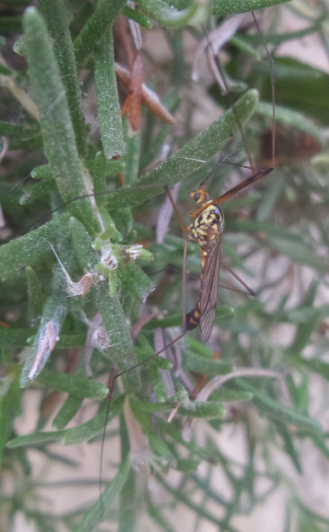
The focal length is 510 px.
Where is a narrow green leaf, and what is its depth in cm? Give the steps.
Position in the image: (55, 117)
Opposite edges: (28, 7), (92, 232)
Span in the image = sqrt((92 - 28)^2 + (232 - 7)^2) = 234 px
Physical span ≈ 2.3 cm
Distance = focal length * physical span / span in the image = 510 * 2.3 / 234 = 5.0 cm
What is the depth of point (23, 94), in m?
0.07
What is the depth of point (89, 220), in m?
0.06
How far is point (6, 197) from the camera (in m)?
0.07
